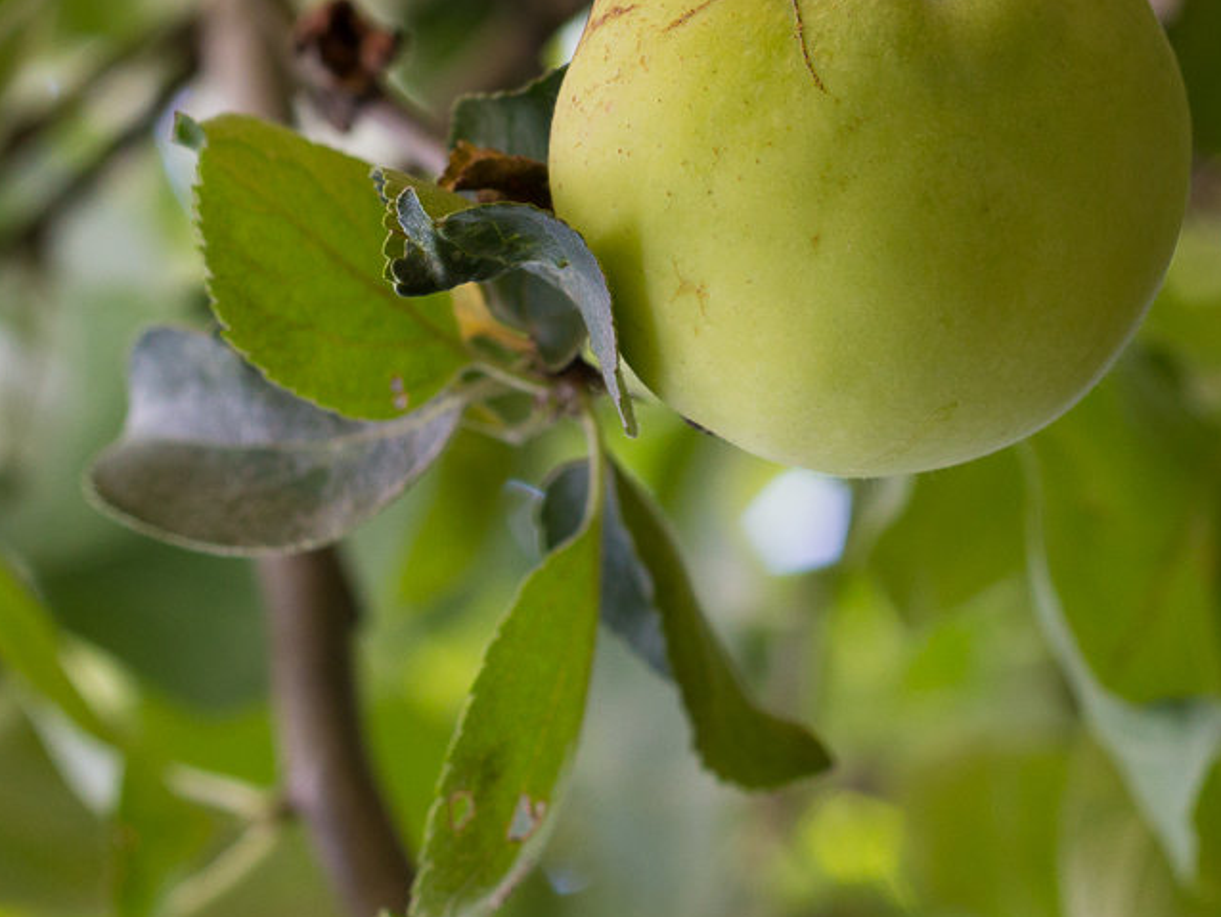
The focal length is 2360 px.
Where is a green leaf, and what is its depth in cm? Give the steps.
Position in the image: (1135, 588)
Endpoints: (1112, 372), (1181, 877)
Size in the image = √((1181 - 1112)² + (877 - 372)²) = 510 px
True size ≈ 6.6 cm
Distance from the camera = focal length · true size / size in the image = 2360 · 6.6 / 510 = 30.5 cm
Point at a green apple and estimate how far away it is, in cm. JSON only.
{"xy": [873, 152], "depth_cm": 21.3}
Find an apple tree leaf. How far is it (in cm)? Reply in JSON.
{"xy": [511, 745], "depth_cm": 23.7}
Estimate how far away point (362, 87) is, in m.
0.28
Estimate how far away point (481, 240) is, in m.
0.22
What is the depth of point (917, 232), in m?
0.21
